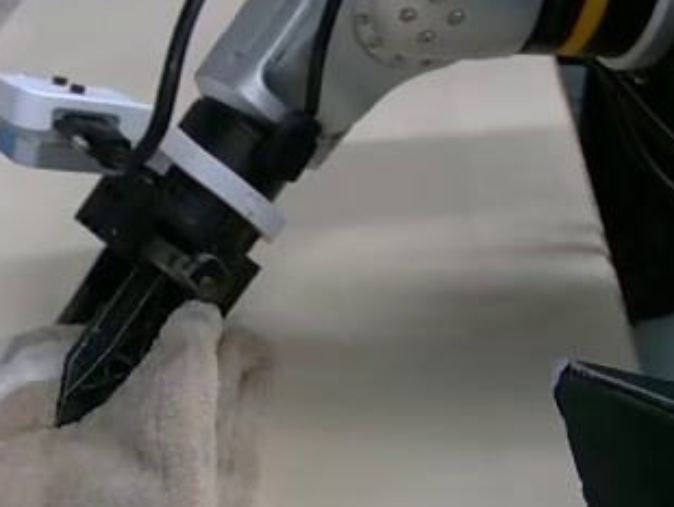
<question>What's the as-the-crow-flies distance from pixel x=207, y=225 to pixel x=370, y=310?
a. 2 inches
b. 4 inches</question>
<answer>b</answer>
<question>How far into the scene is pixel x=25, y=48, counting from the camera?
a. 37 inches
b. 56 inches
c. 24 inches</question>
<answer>c</answer>
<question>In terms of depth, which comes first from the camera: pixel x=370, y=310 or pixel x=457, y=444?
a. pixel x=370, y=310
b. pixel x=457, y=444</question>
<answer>b</answer>
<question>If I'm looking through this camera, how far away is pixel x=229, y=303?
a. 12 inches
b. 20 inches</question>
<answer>a</answer>
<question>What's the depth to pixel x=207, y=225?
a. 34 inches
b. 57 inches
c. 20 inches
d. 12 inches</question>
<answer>d</answer>
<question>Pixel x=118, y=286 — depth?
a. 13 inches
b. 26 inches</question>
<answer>a</answer>
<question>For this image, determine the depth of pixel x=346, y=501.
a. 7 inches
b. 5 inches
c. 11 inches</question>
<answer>c</answer>
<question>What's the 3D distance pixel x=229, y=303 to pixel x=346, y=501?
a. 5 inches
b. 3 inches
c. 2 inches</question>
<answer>b</answer>
